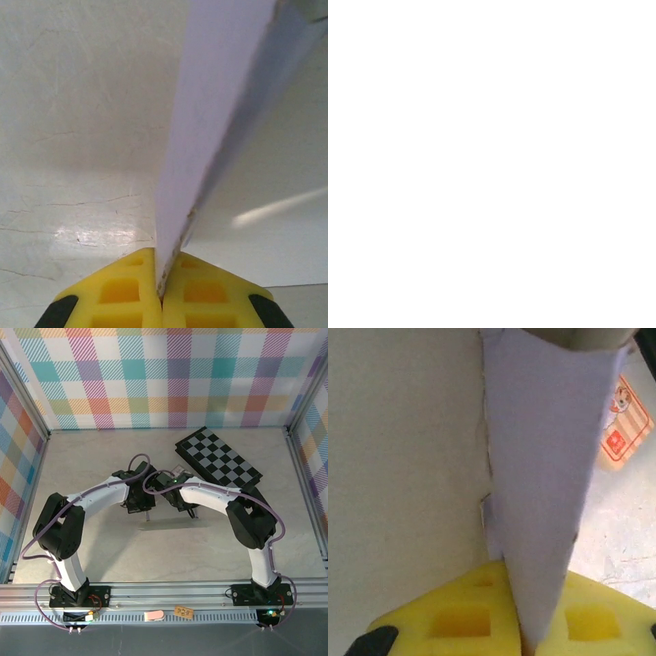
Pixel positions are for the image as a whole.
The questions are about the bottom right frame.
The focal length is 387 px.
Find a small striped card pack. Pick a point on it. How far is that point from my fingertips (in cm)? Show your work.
Where the fingertips would meet: pixel (522, 583), depth ≈ 9.3 cm
Small striped card pack: pixel (627, 429), depth ≈ 15.7 cm
Ahead = object depth - fingertip depth = 15.7 - 9.3 = 6.4 cm
Right of the fingertips ≈ 4.4 cm
Down from the fingertips ≈ -3.9 cm
Straight-line distance = √(ahead² + right² + down²) = √(6.4² + 4.4² + (-3.9)²) = 8.7 cm
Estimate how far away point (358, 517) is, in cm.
12.6
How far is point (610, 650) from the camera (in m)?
0.058
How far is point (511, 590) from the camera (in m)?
0.076
